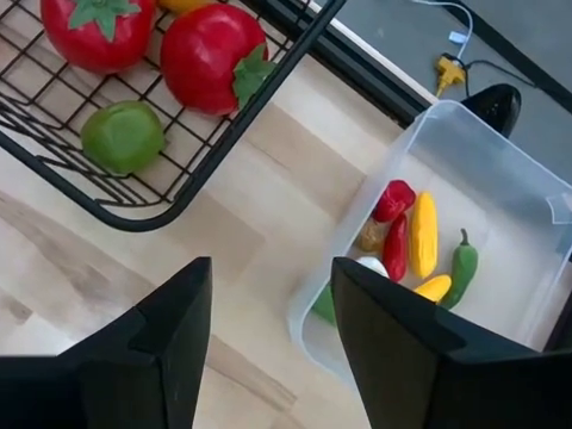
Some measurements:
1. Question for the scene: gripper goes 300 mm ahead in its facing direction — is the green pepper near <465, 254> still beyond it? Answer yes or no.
no
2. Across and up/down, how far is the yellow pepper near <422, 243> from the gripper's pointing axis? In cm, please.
The gripper should go 12.0 cm right and 6.6 cm down.
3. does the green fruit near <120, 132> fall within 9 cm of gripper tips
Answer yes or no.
no
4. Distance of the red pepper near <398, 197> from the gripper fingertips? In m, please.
I estimate 0.198 m.
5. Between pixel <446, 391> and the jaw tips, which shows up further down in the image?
In the image, pixel <446, 391> appears further down.
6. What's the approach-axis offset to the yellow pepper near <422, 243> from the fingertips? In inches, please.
6.3 in ahead.
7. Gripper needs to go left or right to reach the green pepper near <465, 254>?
Right!
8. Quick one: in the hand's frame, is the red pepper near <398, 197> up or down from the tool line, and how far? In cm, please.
The gripper's vertical error to the red pepper near <398, 197>, expressed in its own frame, is 3.2 cm down.
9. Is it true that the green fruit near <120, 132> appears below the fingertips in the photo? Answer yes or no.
No.
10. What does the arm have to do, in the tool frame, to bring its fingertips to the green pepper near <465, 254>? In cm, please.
In the end effector's own frame, reaching the green pepper near <465, 254> takes a move of 15.5 cm right, 7.6 cm down and 16.4 cm forward.
